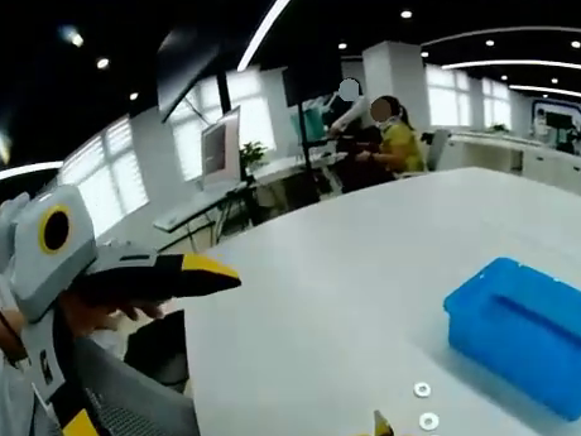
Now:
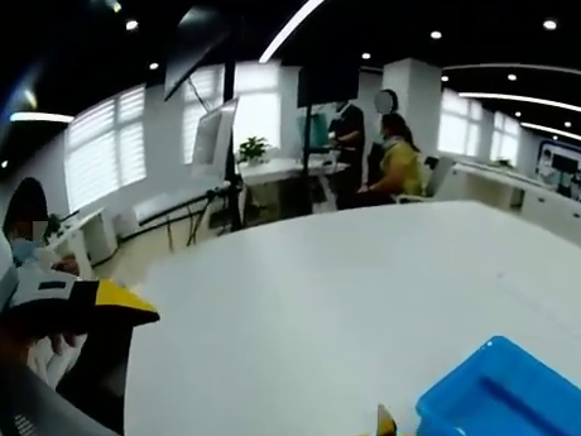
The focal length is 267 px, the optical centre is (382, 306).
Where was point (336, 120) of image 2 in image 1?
[326, 113]
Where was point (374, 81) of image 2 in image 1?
[356, 68]
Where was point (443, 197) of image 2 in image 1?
[445, 168]
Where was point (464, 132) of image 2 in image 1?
[454, 103]
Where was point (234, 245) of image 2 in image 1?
[258, 237]
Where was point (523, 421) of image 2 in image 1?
[535, 325]
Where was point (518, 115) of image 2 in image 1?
[505, 79]
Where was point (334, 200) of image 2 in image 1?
[339, 188]
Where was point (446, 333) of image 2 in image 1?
[460, 269]
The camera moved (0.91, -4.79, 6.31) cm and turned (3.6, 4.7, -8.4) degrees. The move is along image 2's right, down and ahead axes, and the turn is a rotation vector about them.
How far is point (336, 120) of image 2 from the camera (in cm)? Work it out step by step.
In image 1: (326, 113)
Lens distortion: too large to triangulate
Estimated depth ≈ 198.2 cm
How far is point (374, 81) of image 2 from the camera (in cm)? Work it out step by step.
In image 1: (356, 68)
Lens distortion: too large to triangulate
Estimated depth ≈ 330.2 cm
